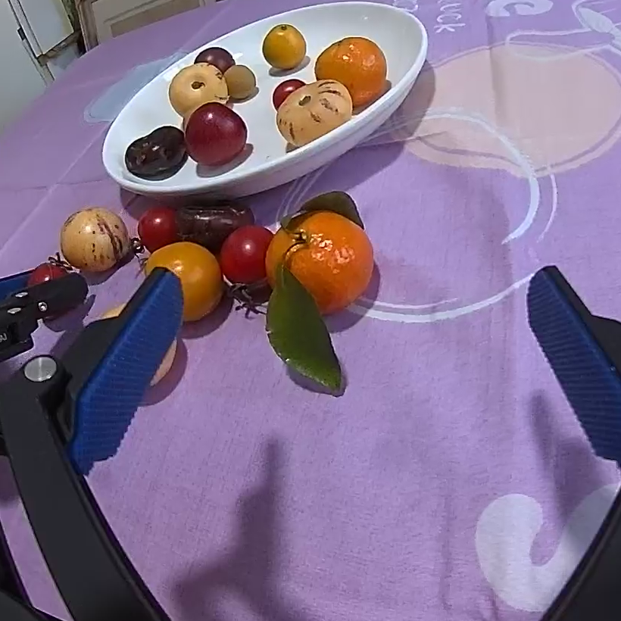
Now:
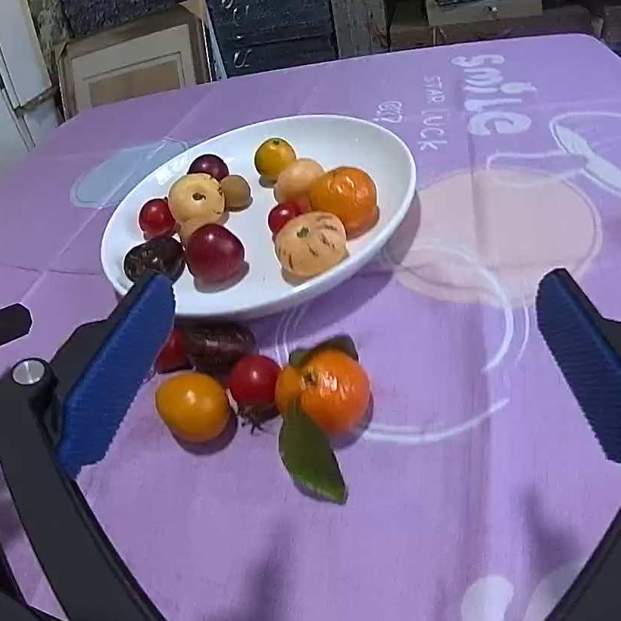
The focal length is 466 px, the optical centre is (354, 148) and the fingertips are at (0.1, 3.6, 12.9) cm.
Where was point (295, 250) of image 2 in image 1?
[296, 118]
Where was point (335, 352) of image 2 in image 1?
[333, 214]
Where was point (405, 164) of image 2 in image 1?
[416, 34]
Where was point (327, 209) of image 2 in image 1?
[331, 77]
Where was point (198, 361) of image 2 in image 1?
[189, 237]
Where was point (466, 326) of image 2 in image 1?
[483, 196]
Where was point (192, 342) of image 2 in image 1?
[183, 219]
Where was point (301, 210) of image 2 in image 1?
[306, 84]
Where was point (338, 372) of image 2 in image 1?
[334, 233]
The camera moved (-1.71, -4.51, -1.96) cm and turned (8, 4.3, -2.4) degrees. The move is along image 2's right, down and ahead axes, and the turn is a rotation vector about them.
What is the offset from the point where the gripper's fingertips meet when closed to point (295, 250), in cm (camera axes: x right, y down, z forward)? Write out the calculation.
Match in image 1: (296, 118)
Lens distortion: small
Without the rotation = (296, 118) rotated by (-8, -4.3, 2.4) degrees = (260, 180)
Parallax in y = 180 - 250 = -70 px
Pixels from centre = 180 - 148 = 32 px
Depth = (focal length · move down - pixels from centre · move ahead) / parallax = (466 · (-4.51) - 32 · (-1.96)) / (-70) = (-2101.66 - (-62.72)) / (-70) = -2038.94 / (-70) = 29.1 cm
Right of the camera = (x - centre x) · depth / focal length = (295 - 354) · 29.1 / 466 = -3.7 cm
Down from the camera = (y - centre y) · depth / focal length = (250 - 148) · 29.1 / 466 = 6.4 cm
From the fingertips = (right, down, depth) - fingertips = (-3.7, 6.4, 29.1) - (0.1, 3.6, 12.9) = (-3.8, 2.8, 16.2) cm
Would closing now pinch that exact spot? no
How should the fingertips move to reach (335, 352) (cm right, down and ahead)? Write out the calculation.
Match in image 1: (333, 214)
Lens distortion: too large to triangulate
Depth ≈ 21.4 cm
Right of the camera ≈ -0.9 cm
Down from the camera ≈ 10.1 cm
From the fingertips = (right, down, depth) - fingertips = (-0.9, 10.1, 21.4) - (0.1, 3.6, 12.9) = (-1.0, 6.5, 8.5) cm
Would closing now pinch that exact spot? no
